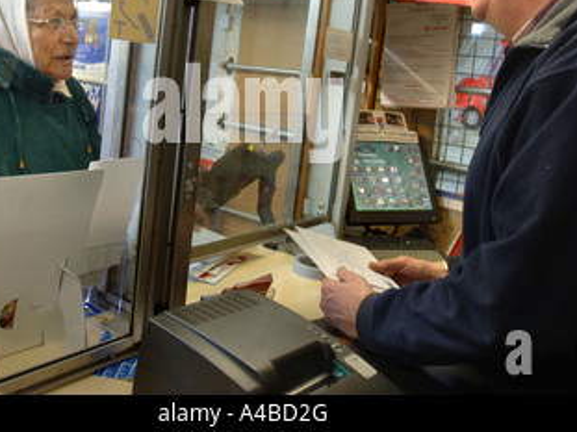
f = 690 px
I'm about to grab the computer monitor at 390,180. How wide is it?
26.4 centimeters
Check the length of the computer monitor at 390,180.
37.0 centimeters
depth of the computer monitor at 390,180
228.0 centimeters
